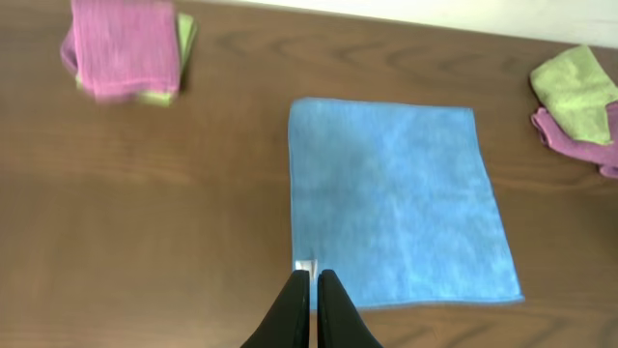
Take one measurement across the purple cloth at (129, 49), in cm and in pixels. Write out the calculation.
True size ≈ 15.5 cm
Opposite edges: (61, 49), (177, 49)
Apparent size = 177 − 61 = 116 px
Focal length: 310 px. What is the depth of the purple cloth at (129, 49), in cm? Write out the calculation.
Depth = focal length × true size / apparent size = 310 × 15.5 / 116 = 41.4 cm
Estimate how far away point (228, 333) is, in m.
0.340
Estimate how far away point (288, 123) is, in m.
0.462
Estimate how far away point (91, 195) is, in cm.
37.8
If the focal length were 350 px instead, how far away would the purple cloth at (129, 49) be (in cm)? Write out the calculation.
Depth = focal length × true size / apparent size = 350 × 15.5 / 116 = 46.8 cm
